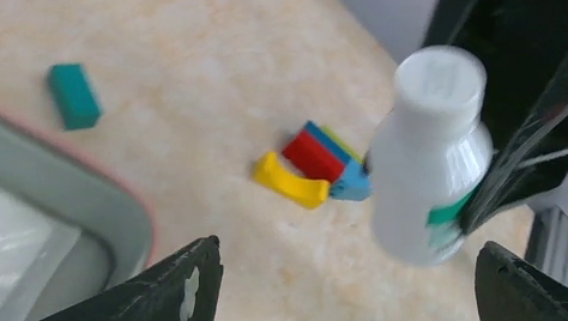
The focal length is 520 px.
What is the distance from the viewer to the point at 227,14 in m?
0.64

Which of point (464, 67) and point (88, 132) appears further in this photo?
point (88, 132)

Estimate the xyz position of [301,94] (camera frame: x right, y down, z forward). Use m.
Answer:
(0.023, -0.081, 0.640)

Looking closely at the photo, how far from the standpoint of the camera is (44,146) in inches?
13.91

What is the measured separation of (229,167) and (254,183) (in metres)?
0.03

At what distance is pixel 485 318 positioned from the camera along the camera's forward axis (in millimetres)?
129

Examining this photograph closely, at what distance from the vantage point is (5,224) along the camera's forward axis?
371 millimetres

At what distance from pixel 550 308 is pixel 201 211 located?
1.369 ft

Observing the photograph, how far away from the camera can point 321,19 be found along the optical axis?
0.74m

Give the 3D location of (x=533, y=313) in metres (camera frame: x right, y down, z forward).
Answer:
(0.048, 0.030, 0.094)

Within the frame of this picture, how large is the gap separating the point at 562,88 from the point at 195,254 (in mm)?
159

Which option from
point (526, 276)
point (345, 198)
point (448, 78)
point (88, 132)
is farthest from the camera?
point (345, 198)

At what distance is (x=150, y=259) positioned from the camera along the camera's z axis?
352 millimetres

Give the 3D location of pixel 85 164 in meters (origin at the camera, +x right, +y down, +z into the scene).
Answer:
(-0.130, 0.003, 0.359)

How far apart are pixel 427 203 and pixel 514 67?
0.318 feet

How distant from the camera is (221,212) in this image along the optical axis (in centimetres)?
49.6

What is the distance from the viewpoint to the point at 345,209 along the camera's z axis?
1.914 feet

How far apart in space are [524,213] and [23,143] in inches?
27.89

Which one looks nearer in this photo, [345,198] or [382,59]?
[345,198]

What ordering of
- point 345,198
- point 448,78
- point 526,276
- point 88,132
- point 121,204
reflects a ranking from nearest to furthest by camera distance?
point 526,276 → point 448,78 → point 121,204 → point 88,132 → point 345,198

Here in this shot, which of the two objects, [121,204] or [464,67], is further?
[121,204]

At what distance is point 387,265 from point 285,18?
35.0 cm

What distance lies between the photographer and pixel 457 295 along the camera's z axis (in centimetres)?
61.1
